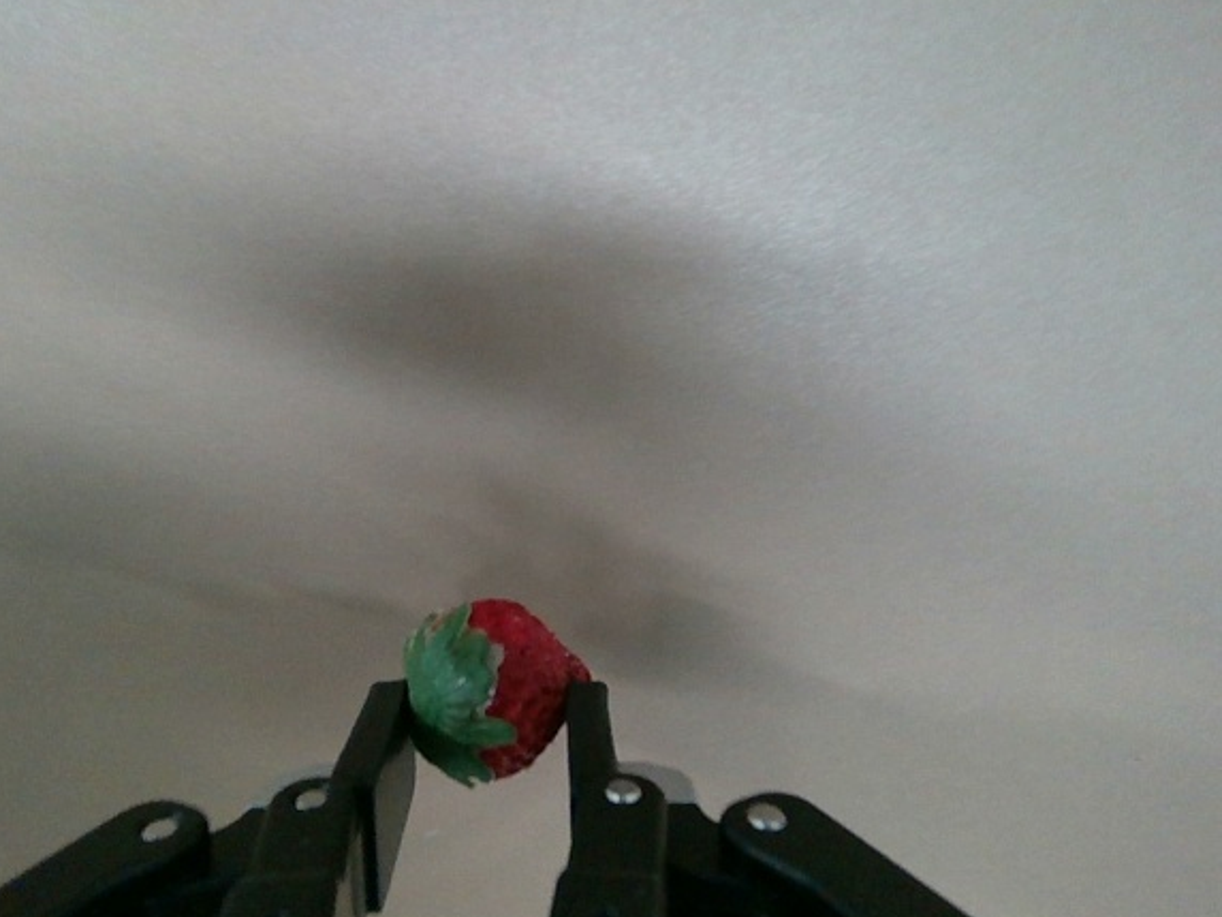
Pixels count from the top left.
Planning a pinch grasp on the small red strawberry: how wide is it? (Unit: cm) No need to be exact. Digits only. 3
